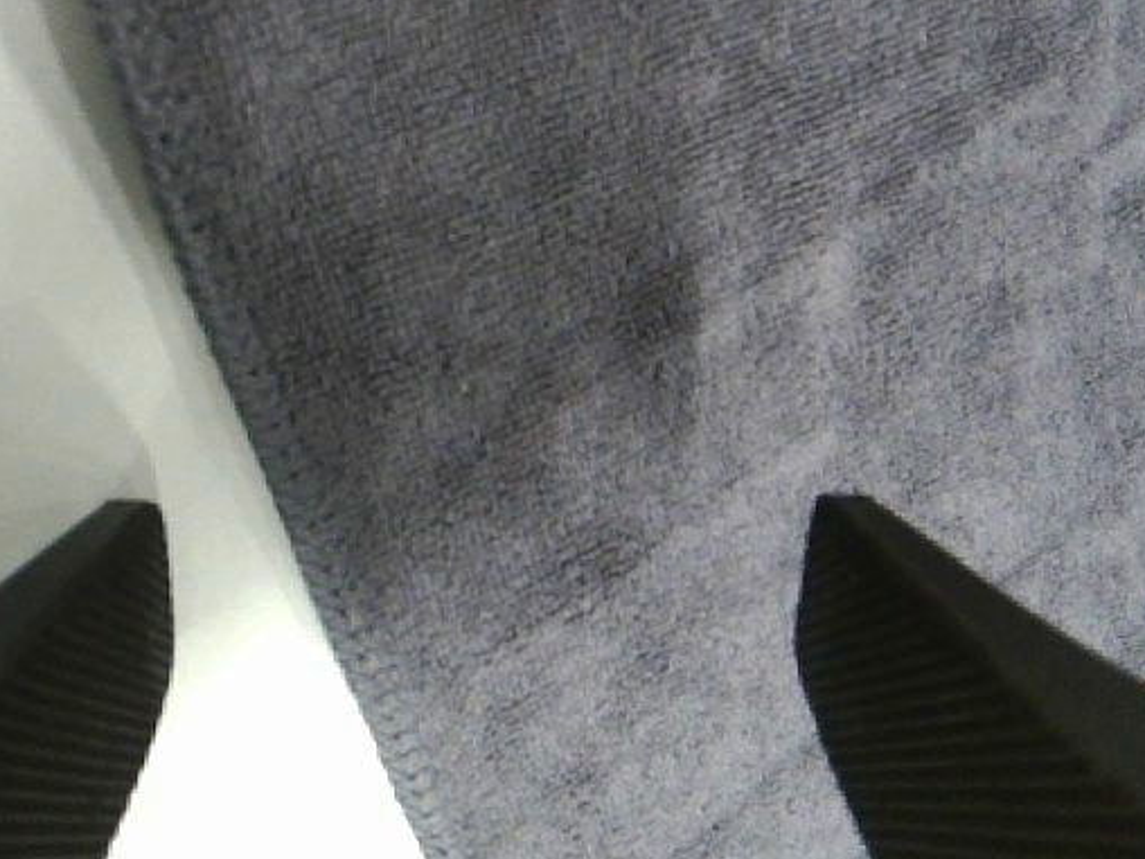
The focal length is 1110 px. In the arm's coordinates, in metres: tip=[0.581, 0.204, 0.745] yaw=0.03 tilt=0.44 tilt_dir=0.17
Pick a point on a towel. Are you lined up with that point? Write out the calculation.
Towel: pixel (668, 246)
Spot straight below the gripper: (416, 503)
Error right in the image ≈ 0.036 m
Error up in the image ≈ 0.029 m
Image right, in the arm's axes = (cos(yaw), sin(yaw)) = (cos(0.03), sin(0.03)) = (1.000, 0.030)
Image up, in the arm's axes = (-sin(yaw), cos(yaw)) = (-0.030, 1.000)
Move = error right × image right + error up × image up = 0.036 × (1.000, 0.030) + 0.029 × (-0.030, 1.000) = (0.035, 0.030) m
Goal = tip + move = (0.581, 0.204) + (0.035, 0.030) = (0.616, 0.234) m
Distance to move = √(0.035² + 0.030²) = 0.046 m
Lined up (within 0.02 m)? 0.046 ≥ 0.02, so no
